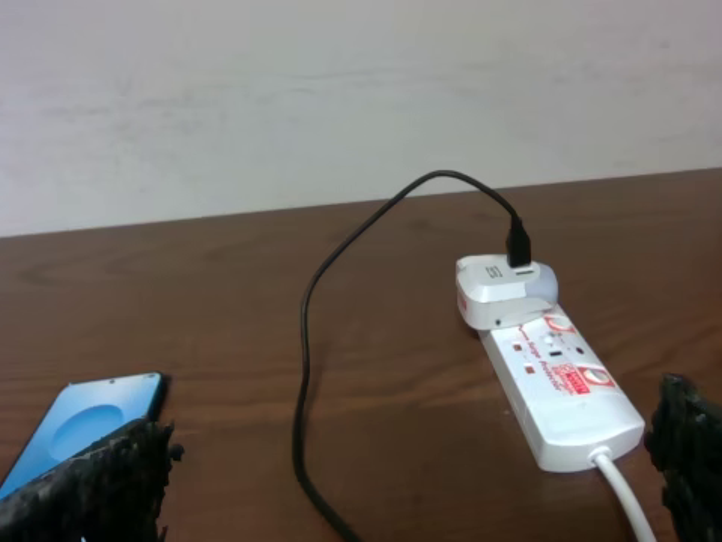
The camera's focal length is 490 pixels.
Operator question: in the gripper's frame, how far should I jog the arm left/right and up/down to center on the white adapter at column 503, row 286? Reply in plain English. The sideways and vertical offset from the gripper's axis to the white adapter at column 503, row 286 is 7.7 centimetres to the right and 8.1 centimetres down.
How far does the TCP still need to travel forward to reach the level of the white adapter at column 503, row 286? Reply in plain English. The white adapter at column 503, row 286 lies ahead of the gripper tips, along the gripper axis, by 23.2 centimetres.
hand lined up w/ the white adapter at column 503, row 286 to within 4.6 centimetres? No.
